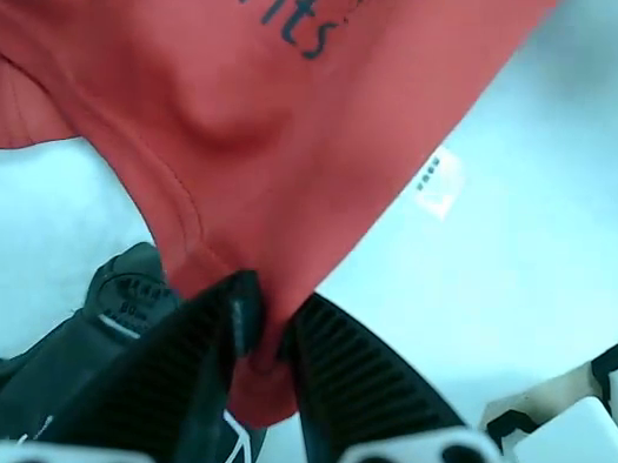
Measured from the camera, the black garment located at (22, 391) is 23 centimetres away.
The distance between the lens and the small white tag located at (436, 181) is 21 centimetres.
In this image, the depth of the label located at (133, 300) is roughly 20 centimetres.
